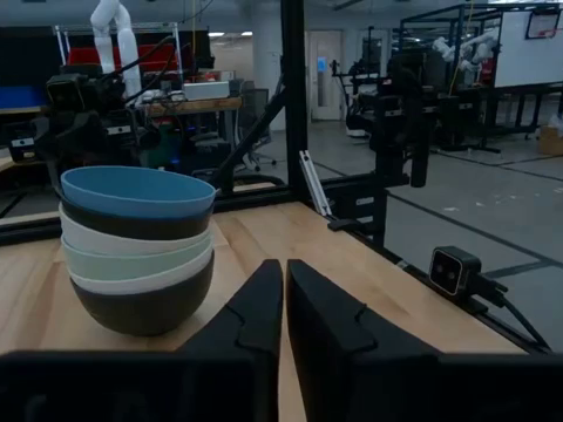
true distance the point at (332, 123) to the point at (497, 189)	2528 mm
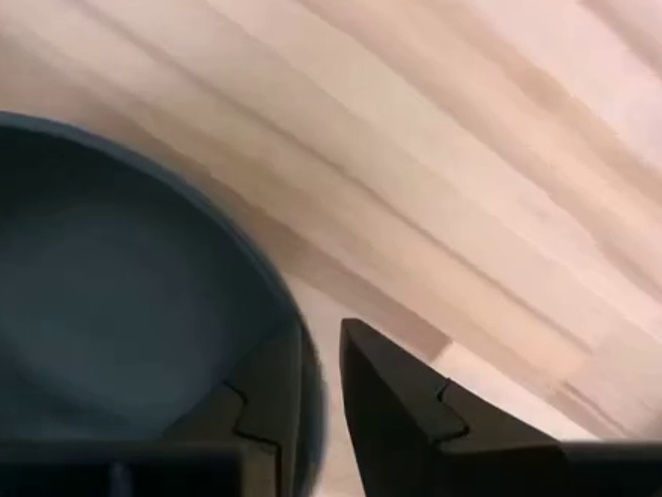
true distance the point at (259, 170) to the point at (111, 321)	76 mm
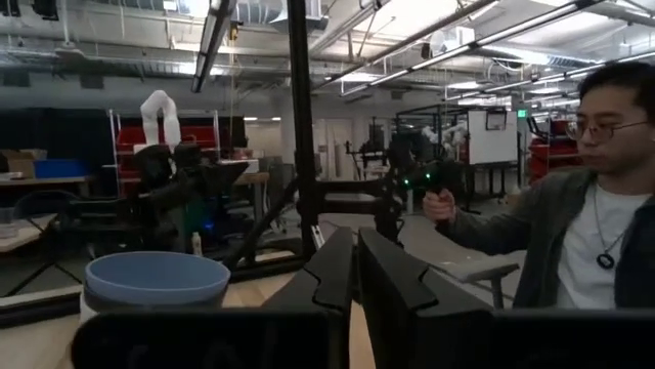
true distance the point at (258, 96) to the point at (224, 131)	1203 mm
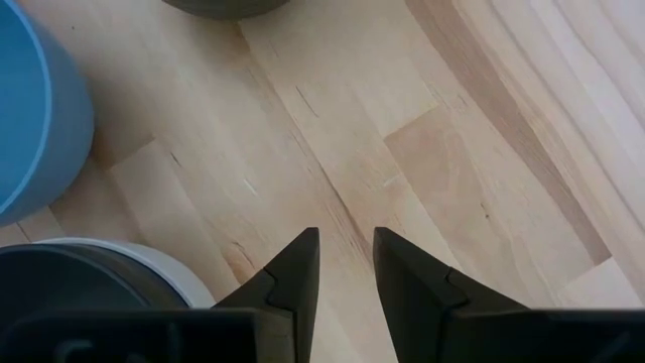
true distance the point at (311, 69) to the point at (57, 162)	165 mm
